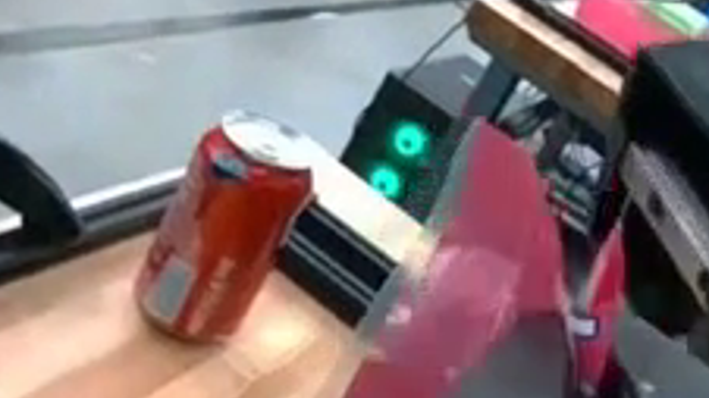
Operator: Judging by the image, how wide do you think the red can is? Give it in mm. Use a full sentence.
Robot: The real-world width of the red can is close to 60 millimetres.
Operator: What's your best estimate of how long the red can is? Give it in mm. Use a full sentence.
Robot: The overall length of the red can works out to 131 millimetres.
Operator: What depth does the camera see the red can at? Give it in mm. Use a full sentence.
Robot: From the lens, the red can is about 532 millimetres away.
